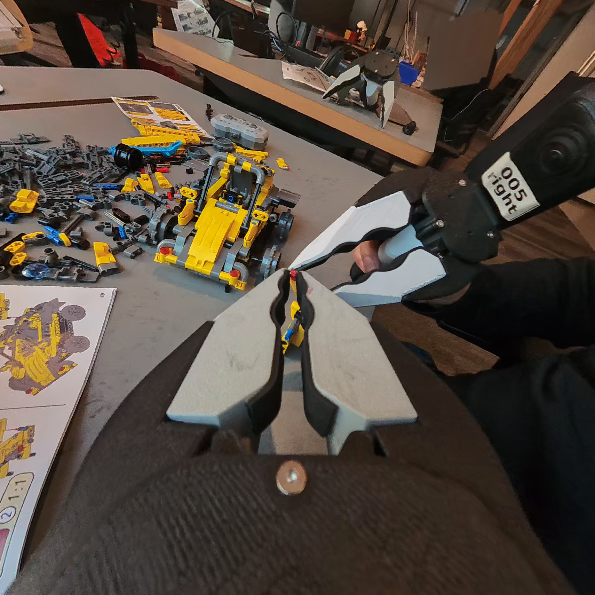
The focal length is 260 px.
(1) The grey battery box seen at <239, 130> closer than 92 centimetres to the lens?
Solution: Yep.
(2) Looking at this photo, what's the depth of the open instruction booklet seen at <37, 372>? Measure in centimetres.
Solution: About 16.4 centimetres.
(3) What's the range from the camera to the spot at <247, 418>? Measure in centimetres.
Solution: The camera is 6.8 centimetres from the spot at <247, 418>.
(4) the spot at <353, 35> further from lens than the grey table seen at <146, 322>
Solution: Yep.
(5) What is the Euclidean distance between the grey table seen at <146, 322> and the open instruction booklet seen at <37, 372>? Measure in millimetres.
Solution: Looks like 70 millimetres.
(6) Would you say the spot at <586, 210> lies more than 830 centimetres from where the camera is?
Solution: Nope.
